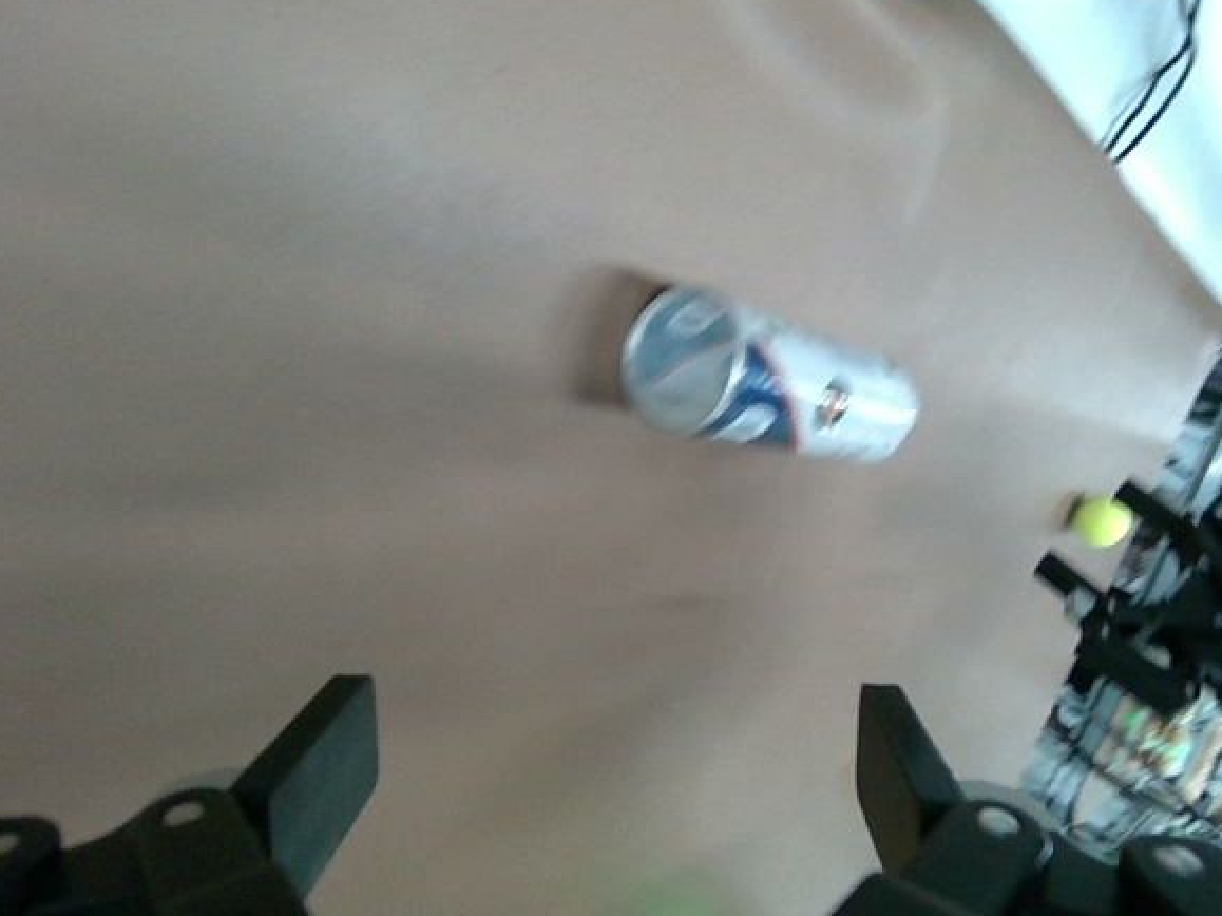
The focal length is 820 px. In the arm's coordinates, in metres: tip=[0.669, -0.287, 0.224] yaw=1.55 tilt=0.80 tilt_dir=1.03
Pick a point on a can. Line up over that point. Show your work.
Can: at (769, 378)
Going straight down, the gripper lands at: (257, 397)
Gap right in the picture ≈ 0.227 m
Gap up in the picture ≈ -0.041 m (measured in the arm's xy plane; from this camera angle, the point appears above the landing spot)
Picture right, in the arm's axes = (cos(yaw), sin(yaw)) = (cos(1.55), sin(1.55)) = (0.021, 1.000)
Picture up, in the arm's axes = (-sin(yaw), cos(yaw)) = (-1.000, 0.021)
Move = gap right · picture right + gap up · picture up = 0.227 · (0.021, 1.000) + (-0.041) · (-1.000, 0.021) = (0.046, 0.226) m
Target = tip + move = (0.669, -0.287) + (0.046, 0.226) = (0.715, -0.061) m
Length of the move = √(0.046² + 0.226²) = 0.231 m
Already lined up (within 0.02 m)? 0.231 ≥ 0.02, so no
